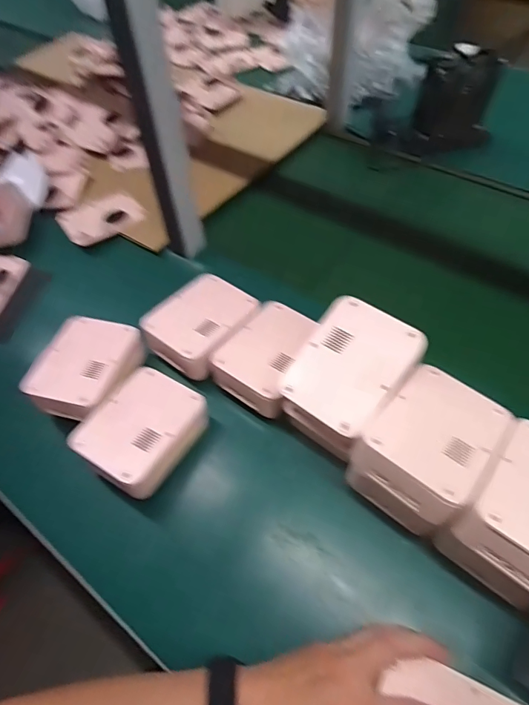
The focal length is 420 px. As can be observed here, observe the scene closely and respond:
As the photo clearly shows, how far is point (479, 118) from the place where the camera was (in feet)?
2.625

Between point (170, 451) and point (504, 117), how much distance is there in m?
0.812

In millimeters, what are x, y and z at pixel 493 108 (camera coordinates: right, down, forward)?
(405, -431, 789)

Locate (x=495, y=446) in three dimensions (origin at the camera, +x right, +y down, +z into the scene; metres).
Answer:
(0.199, 0.082, 0.364)

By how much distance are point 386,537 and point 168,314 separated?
14.11 inches

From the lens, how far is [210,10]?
49.16 inches

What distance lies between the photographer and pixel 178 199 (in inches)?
23.18

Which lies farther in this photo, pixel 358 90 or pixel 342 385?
pixel 358 90

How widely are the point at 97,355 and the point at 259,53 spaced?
935mm

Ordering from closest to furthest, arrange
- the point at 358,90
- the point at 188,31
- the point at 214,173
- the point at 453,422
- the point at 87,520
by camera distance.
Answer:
the point at 453,422 → the point at 87,520 → the point at 214,173 → the point at 358,90 → the point at 188,31

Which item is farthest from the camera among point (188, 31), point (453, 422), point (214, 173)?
point (188, 31)

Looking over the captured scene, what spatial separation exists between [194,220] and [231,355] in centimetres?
24.9

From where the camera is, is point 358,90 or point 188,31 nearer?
point 358,90

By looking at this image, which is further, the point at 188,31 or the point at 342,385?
the point at 188,31

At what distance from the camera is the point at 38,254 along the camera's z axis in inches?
26.96

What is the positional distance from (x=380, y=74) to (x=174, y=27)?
1.955 ft

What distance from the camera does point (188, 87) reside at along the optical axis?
92.3 centimetres

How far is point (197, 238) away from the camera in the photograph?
0.655 metres

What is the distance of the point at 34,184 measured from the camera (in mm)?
719

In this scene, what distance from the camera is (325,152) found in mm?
859

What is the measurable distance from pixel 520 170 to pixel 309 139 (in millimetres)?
392

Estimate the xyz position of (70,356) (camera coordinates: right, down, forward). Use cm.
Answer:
(-23.5, 0.6, 50.8)

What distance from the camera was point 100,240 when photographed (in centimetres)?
68.2
